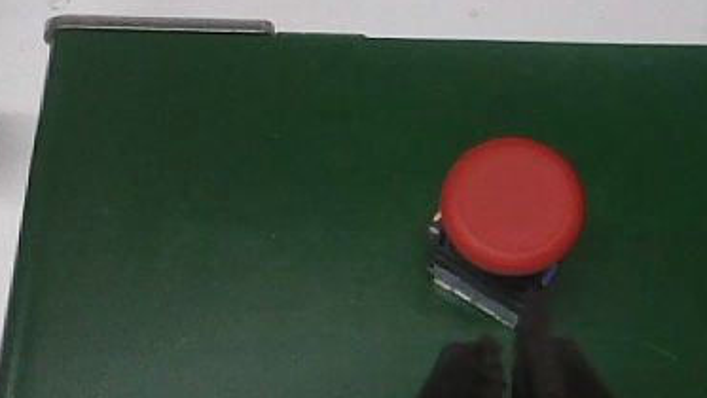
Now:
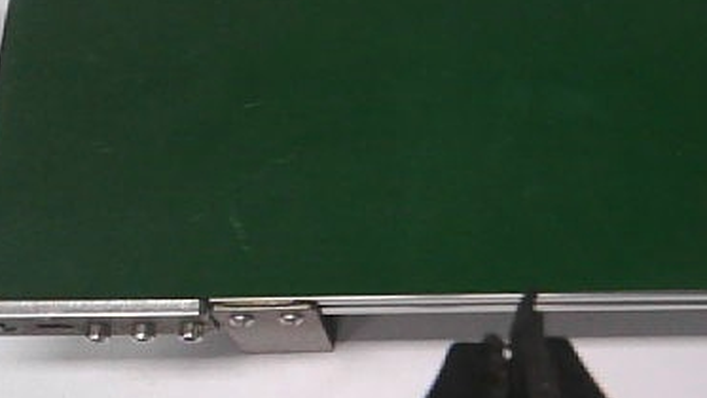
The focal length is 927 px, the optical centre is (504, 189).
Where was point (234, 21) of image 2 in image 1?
[264, 158]
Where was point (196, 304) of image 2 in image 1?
out of view
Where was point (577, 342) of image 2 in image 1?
out of view
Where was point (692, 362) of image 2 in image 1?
out of view
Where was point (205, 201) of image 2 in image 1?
[234, 355]
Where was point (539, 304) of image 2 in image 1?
out of view
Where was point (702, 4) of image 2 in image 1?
out of view
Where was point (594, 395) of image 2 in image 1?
on the gripper
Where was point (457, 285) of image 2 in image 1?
out of view
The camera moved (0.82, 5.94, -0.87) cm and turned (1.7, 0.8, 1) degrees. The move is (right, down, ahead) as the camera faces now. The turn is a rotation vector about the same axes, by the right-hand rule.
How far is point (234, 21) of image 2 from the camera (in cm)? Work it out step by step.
Match in image 1: (264, 158)
Lens distortion: small
Corrected for the turn = (264, 158) rotated by (-1.7, -0.8, -1) degrees = (250, 190)
Shift in y = 190 - 21 = 169 px
Pixels from centre = 190 - 189 = 1 px
Depth = (focal length · move down - pixels from centre · move ahead) / shift = (927 · 5.94 - 1 · (-0.87)) / 169 = (5506.38 - (-0.87)) / 169 = 5507.25 / 169 = 32.6 cm
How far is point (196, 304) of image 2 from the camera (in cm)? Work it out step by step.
Match in image 1: out of view, so can't triangulate
Estimated depth ≈ 29.0 cm
